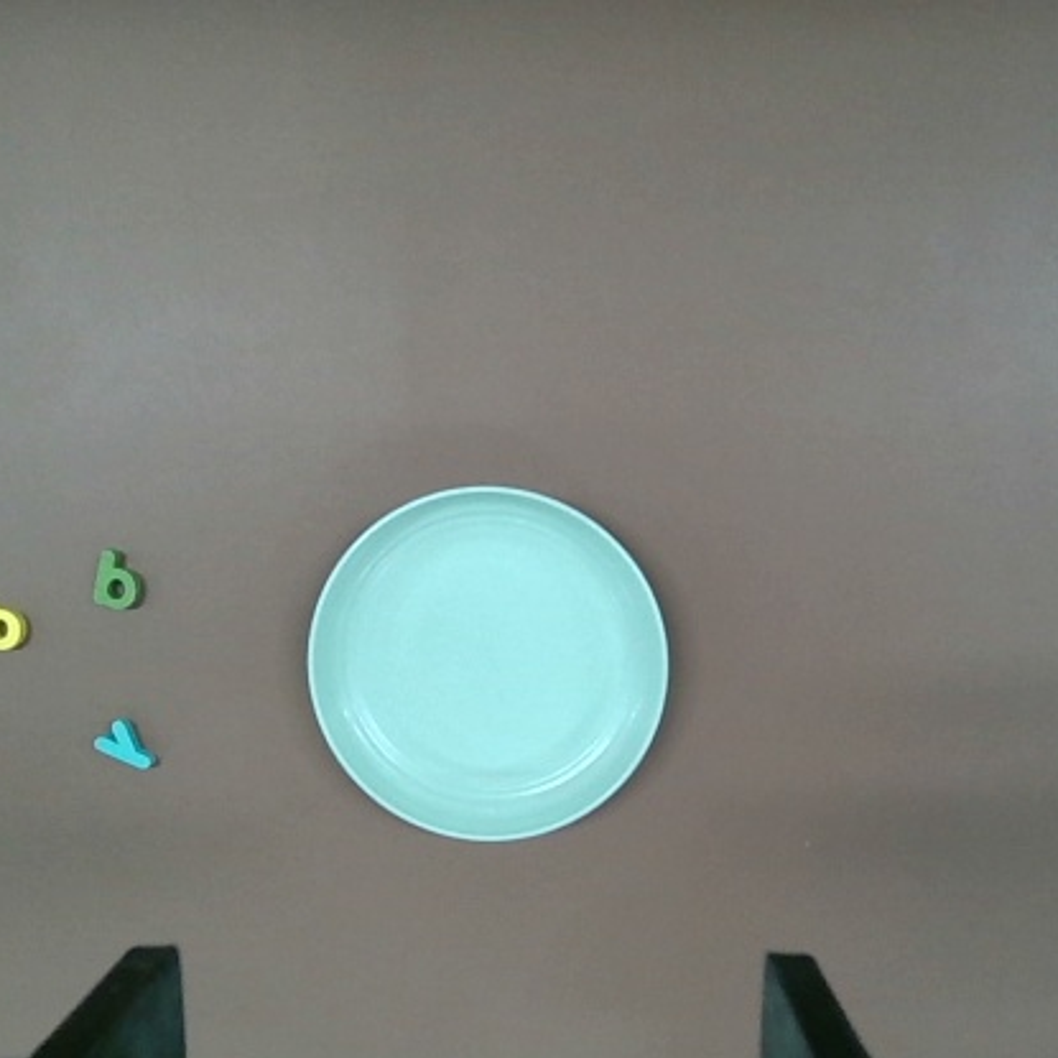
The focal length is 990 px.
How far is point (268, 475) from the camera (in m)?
0.56
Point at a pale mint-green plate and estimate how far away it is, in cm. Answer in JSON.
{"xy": [485, 643], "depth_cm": 56.1}
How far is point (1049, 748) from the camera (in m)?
0.56
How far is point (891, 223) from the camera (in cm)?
52.4
